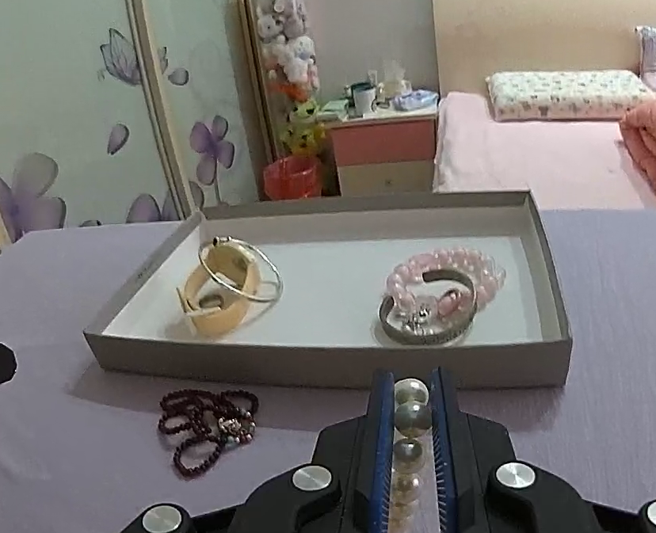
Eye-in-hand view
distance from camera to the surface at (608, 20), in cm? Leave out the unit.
168.8

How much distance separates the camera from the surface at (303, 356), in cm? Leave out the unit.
27.5

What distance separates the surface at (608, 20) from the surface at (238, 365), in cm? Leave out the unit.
219.6

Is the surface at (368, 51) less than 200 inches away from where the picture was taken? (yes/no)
yes

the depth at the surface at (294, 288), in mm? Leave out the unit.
394

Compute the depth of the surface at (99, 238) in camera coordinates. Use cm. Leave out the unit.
58.7

